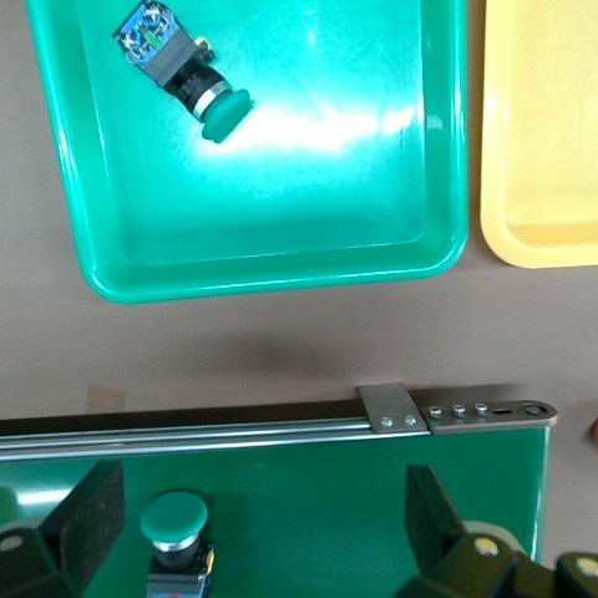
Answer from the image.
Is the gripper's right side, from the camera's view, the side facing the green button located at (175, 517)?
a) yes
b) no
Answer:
b
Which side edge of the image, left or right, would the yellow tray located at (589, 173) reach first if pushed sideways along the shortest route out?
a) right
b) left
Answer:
a
